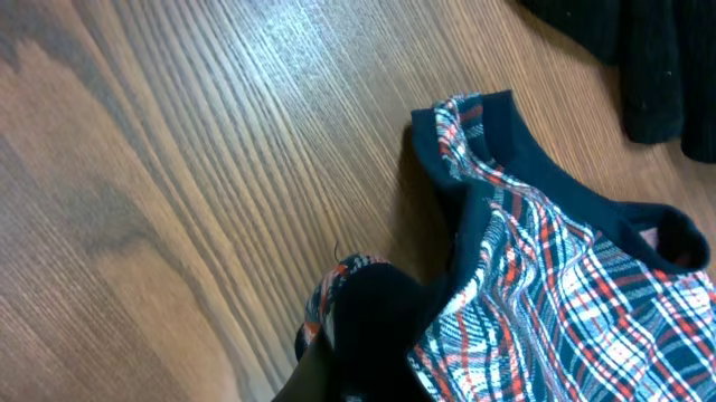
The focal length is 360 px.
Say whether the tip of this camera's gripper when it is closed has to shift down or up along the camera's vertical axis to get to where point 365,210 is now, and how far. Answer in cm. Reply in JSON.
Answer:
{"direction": "up", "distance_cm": 2.8}

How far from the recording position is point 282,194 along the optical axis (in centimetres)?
23.6

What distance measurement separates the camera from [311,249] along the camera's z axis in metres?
0.243

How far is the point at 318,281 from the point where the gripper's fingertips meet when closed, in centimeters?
15.4

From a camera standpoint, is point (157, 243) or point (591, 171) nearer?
point (157, 243)

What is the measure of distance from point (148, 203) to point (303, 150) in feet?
0.336

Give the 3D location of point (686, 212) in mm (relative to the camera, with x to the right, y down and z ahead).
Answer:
(258, 8, 283)

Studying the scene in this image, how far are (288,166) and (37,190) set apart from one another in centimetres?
15.0

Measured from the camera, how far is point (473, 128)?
240 millimetres

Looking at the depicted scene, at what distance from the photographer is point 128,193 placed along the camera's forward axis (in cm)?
22.3

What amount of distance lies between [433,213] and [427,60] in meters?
0.103

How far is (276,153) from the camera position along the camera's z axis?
23.2cm

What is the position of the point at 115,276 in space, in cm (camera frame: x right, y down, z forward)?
(-15.4, 4.7, 22.8)

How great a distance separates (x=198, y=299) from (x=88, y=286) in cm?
6.7

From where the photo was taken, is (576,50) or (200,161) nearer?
(200,161)

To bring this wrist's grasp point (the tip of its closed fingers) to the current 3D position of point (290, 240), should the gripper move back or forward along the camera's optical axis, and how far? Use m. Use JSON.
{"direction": "forward", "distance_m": 0.145}

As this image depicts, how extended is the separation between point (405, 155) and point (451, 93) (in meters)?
0.052

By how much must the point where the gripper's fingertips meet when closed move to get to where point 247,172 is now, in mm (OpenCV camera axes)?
(-70, -53, 136)

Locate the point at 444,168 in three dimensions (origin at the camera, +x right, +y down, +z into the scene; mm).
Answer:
(54, -21, 228)

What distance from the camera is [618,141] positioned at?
267mm

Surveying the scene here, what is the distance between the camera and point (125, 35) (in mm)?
212

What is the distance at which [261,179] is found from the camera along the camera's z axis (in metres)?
0.233

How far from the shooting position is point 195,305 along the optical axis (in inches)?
9.33

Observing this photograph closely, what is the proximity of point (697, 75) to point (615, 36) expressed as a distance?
54 millimetres

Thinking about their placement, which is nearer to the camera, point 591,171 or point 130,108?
point 130,108
